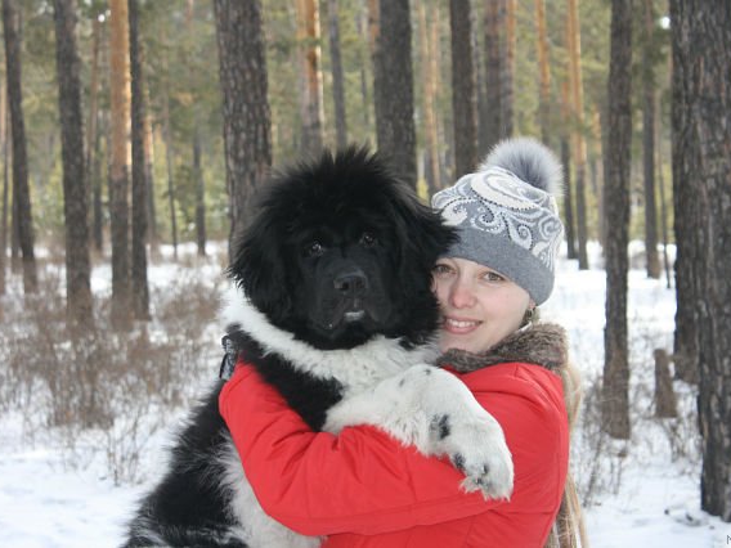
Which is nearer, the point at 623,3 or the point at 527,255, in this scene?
the point at 527,255

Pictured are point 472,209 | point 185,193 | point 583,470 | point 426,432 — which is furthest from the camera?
point 185,193

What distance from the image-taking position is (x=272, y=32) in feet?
80.1

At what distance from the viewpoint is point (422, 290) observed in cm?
263

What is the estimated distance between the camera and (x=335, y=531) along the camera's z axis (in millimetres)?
1945

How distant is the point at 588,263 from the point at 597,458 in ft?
79.9

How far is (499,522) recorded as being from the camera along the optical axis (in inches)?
77.8

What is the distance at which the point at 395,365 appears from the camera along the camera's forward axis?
2.60 m

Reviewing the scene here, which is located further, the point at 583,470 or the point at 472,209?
the point at 583,470

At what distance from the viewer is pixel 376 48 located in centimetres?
1550

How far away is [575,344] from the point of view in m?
12.4

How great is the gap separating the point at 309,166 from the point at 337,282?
443 millimetres

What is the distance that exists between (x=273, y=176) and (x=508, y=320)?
1.00 m

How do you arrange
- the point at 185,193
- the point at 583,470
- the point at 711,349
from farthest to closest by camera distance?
the point at 185,193, the point at 583,470, the point at 711,349

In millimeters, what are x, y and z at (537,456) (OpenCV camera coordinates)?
(467, 495, 1987)

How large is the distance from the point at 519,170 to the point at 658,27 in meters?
14.5

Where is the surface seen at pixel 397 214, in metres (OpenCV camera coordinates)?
(0.11, -0.21, 2.59)

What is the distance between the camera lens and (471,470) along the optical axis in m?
1.89

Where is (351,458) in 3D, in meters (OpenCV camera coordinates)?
(-0.04, 0.49, 1.94)

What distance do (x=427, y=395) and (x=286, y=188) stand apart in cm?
91

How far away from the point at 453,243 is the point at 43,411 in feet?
21.2

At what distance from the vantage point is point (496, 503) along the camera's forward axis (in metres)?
1.93
